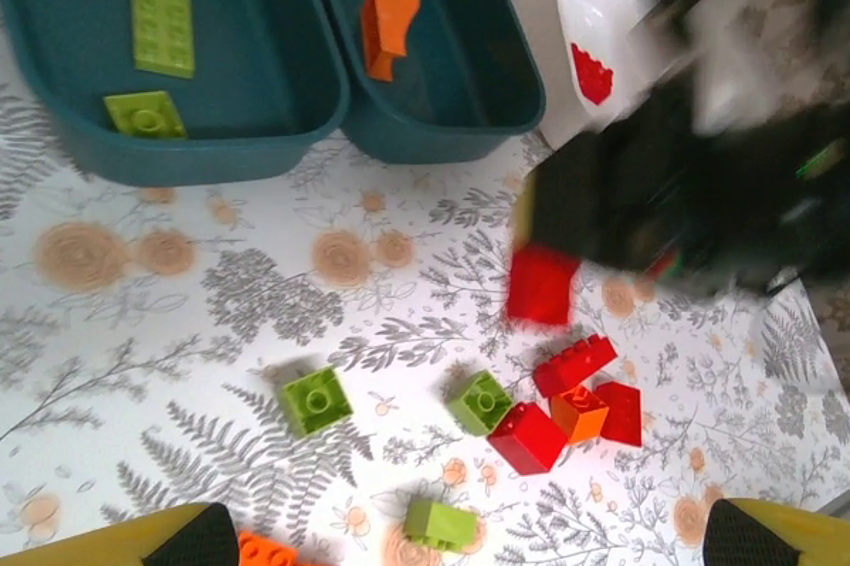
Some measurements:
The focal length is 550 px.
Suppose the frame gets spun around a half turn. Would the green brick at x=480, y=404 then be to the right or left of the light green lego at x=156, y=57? Left.
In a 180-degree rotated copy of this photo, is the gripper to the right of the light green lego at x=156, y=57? No.
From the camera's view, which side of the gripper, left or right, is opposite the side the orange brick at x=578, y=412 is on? Left.
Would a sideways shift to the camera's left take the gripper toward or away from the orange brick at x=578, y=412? Away from.
